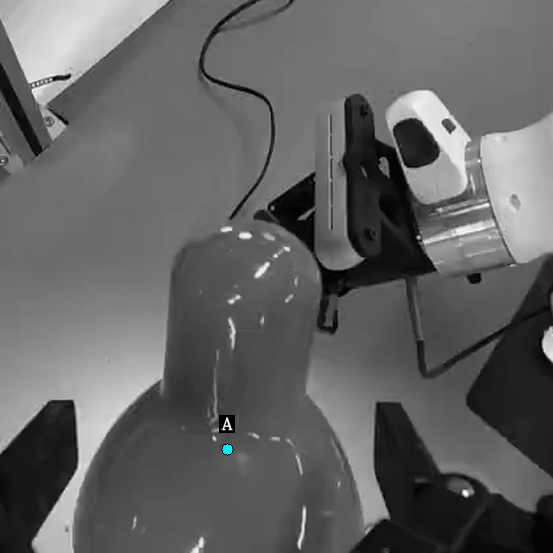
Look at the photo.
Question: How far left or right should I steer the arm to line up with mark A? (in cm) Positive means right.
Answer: -0.1

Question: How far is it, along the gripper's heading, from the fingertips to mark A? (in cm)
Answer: 1.0

